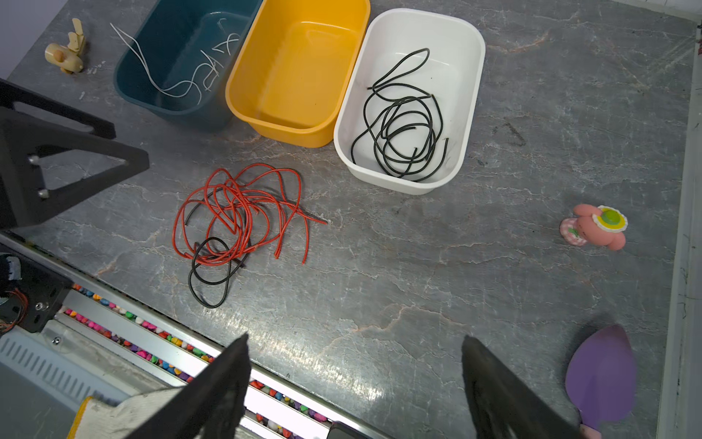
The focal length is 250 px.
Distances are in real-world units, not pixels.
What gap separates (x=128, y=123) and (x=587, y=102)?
738mm

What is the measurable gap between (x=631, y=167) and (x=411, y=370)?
1.333 ft

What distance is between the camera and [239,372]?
0.306ft

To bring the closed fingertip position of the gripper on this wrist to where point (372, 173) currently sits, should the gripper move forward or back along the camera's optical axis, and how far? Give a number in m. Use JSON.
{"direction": "forward", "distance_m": 0.203}

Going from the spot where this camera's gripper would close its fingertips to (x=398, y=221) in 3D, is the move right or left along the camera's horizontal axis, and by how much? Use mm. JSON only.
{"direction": "right", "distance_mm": 63}

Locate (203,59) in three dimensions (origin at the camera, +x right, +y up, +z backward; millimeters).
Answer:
(-266, 248, -430)

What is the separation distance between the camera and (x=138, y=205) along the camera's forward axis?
0.377 meters

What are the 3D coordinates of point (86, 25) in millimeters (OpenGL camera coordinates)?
(-519, 334, -473)

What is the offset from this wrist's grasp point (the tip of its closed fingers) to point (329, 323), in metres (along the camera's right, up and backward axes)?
(-0.032, -0.088, -0.227)

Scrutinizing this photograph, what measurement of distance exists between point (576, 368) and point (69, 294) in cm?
67.3

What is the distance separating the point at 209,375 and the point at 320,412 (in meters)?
0.287

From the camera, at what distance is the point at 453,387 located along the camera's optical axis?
0.297 meters

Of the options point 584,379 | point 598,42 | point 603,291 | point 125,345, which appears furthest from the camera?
point 598,42

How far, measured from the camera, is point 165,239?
1.188 ft

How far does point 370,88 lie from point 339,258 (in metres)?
0.252

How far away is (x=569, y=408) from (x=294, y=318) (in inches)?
13.46

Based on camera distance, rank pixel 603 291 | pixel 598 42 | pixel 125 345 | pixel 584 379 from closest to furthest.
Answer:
pixel 584 379
pixel 603 291
pixel 125 345
pixel 598 42

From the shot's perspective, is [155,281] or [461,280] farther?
[155,281]

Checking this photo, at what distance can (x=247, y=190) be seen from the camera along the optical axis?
1.212ft

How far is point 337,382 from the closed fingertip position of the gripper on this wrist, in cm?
25.9

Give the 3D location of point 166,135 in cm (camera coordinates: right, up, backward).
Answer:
(-31.0, 11.6, -40.4)

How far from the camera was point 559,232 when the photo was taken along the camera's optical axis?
333mm

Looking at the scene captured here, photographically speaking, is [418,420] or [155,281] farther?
[155,281]

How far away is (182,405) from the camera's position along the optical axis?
6.7 cm

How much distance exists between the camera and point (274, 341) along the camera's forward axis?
320 millimetres

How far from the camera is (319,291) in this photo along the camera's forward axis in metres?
0.332
